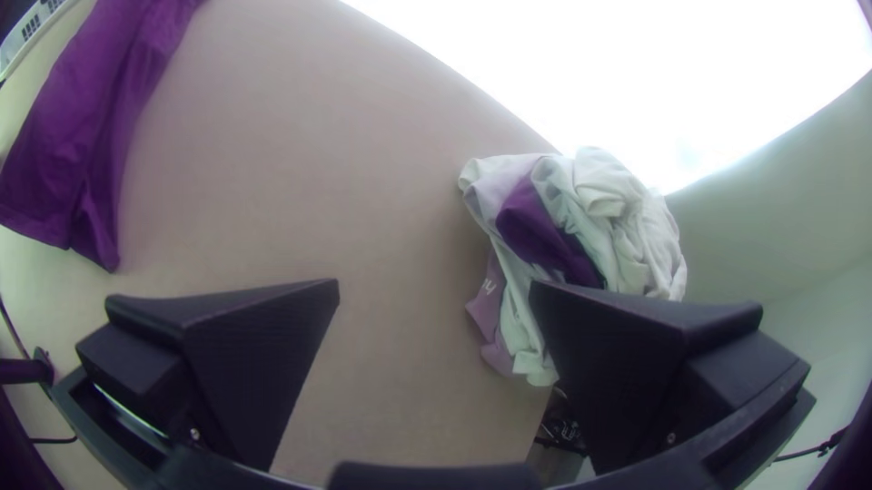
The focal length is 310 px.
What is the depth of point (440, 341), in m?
0.329
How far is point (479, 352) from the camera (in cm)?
34.4
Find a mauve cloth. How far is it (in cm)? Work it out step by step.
Pixel: (537, 240)
Opposite edges: (524, 261), (563, 231)
Apparent size = √((563 − 524)² + (261 − 231)²) = 49 px
Physical size ≈ 5.1 cm
Depth = focal length × physical size ÷ apparent size = 310 × 5.1 ÷ 49 = 32.3 cm
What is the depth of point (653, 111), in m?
0.571
